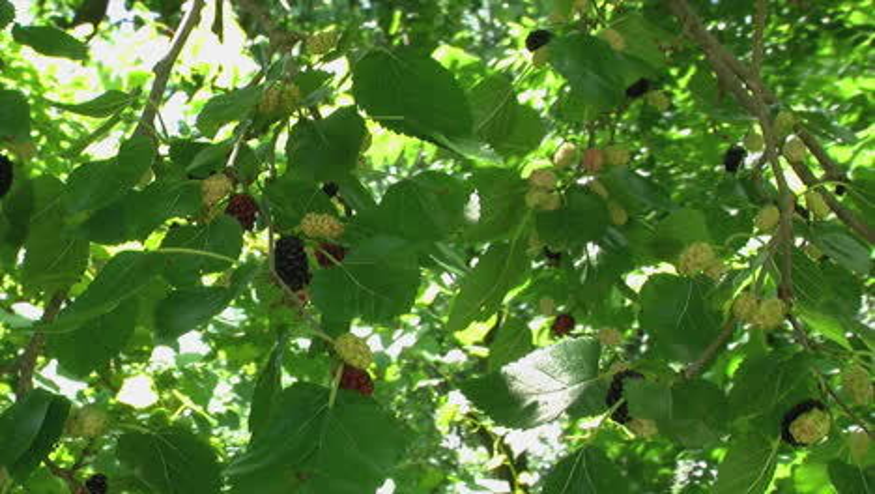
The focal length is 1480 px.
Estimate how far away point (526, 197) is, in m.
0.765
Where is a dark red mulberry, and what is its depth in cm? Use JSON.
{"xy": [290, 262], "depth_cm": 59.9}
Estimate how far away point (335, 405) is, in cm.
54.1
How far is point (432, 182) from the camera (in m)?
0.615
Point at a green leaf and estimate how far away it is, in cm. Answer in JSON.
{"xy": [537, 384], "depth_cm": 61.6}
